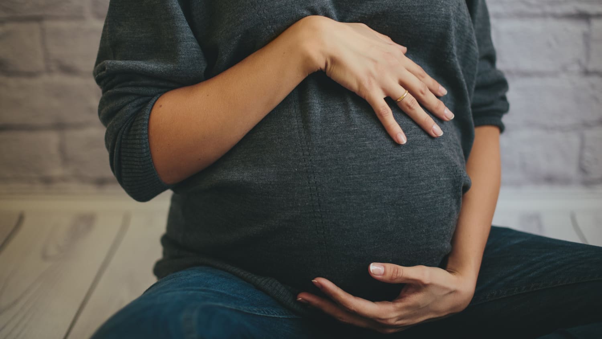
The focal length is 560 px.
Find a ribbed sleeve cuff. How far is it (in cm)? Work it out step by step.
Position in the image: (140, 160)
Opposite edges: (141, 200), (143, 108)
Size in pixels = √((143 − 141)² + (200 − 108)²) = 92 px
Real size ≈ 9.7 cm
Depth = focal length × real size ÷ size in pixels = 560 × 9.7 ÷ 92 = 59.0 cm
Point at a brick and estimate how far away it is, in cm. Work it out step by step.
Position in the image: (540, 44)
Opposite edges: (493, 43), (585, 45)
Size in pixels = √((585 − 493)² + (45 − 43)²) = 92 px
Real size ≈ 15.0 cm
Depth = focal length × real size ÷ size in pixels = 560 × 15.0 ÷ 92 = 91.3 cm
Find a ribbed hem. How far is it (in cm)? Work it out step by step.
Position in the image: (249, 277)
Opposite edges: (157, 261), (332, 318)
Size in pixels = √((332 − 157)² + (318 − 261)²) = 184 px
Real size ≈ 19.8 cm
Depth = focal length × real size ÷ size in pixels = 560 × 19.8 ÷ 184 = 60.3 cm
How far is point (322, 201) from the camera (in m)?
0.557
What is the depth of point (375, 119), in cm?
57.7
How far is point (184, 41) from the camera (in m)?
0.563
